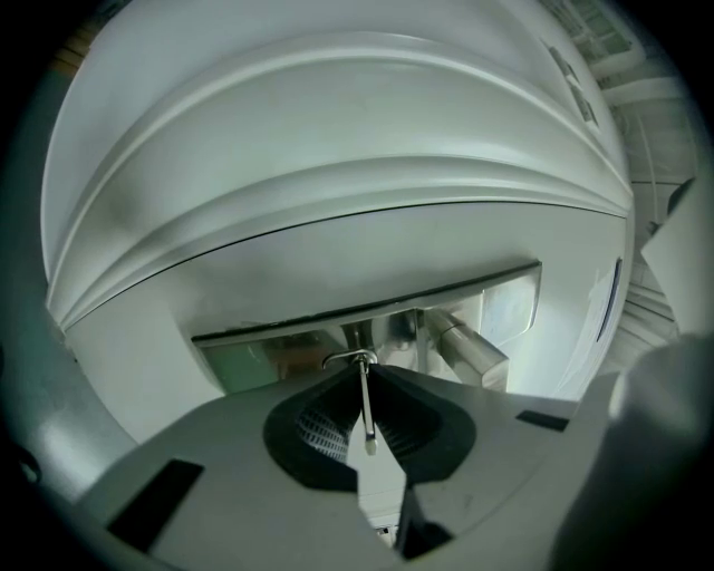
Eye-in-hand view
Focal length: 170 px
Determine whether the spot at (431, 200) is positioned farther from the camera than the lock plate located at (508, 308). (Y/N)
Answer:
N
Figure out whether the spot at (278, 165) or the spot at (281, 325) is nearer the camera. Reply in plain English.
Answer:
Out of the spot at (281, 325) and the spot at (278, 165), closest to the camera is the spot at (278, 165).
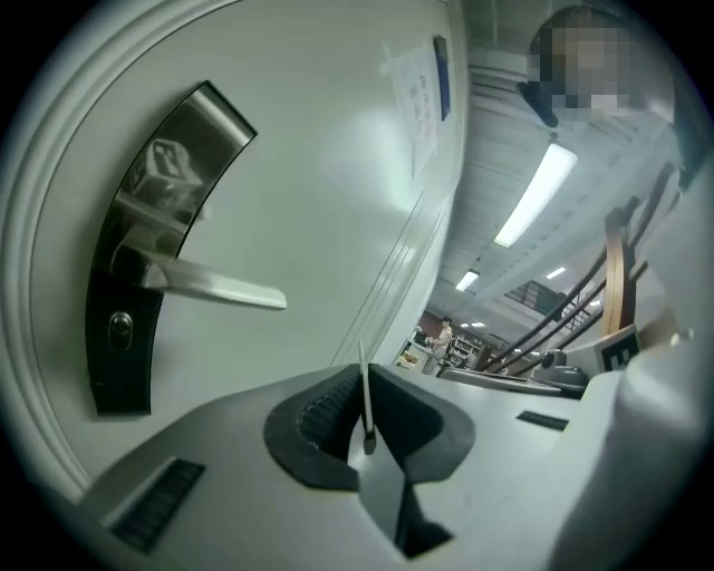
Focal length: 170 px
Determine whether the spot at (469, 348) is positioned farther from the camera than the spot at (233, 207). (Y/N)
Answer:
Y
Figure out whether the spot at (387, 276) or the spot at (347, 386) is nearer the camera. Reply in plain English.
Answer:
Out of the spot at (347, 386) and the spot at (387, 276), closest to the camera is the spot at (347, 386).
